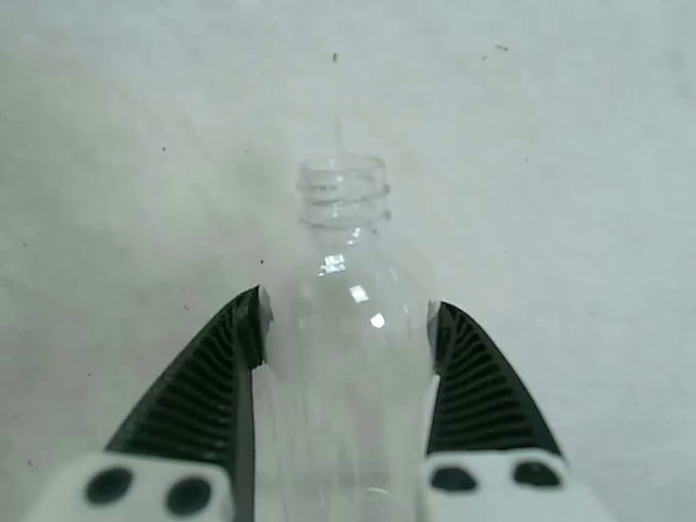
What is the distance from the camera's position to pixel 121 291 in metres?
0.164

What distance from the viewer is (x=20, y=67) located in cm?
15.5

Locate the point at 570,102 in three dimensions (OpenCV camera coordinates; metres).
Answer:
(0.068, -0.051, 0.157)

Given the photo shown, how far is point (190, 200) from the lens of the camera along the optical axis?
0.160 metres

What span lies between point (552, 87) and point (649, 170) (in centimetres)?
4.2

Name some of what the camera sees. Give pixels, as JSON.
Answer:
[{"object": "clear bottle", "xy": [343, 261]}]

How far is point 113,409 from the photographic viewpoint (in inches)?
6.66

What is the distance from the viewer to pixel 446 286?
16.4cm

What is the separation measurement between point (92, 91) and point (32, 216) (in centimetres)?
4.6

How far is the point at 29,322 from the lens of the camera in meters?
0.165

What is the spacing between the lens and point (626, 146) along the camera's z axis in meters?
0.159

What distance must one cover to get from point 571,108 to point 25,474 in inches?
8.85

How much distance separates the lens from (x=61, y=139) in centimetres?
15.8

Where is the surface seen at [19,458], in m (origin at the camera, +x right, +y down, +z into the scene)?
(-0.120, 0.070, 0.172)

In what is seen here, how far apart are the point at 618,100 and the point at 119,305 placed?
0.176m
